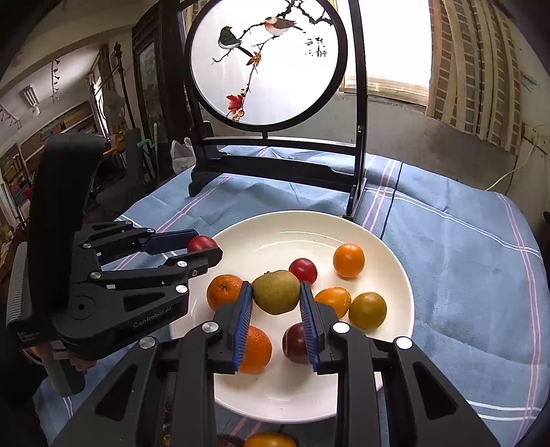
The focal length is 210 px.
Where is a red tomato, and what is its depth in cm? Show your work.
Position in the image: (302, 267)
Edges: (294, 260), (315, 280)
Size in pixels = √((315 - 294)² + (280 - 260)²) = 29 px
Real size ≈ 3.2 cm
Depth = focal length × real size / size in pixels = 210 × 3.2 / 29 = 23.2 cm
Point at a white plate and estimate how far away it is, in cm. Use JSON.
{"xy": [287, 393], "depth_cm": 14.7}
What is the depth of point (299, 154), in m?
0.51
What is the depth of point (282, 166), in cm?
37.5
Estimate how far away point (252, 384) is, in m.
0.15
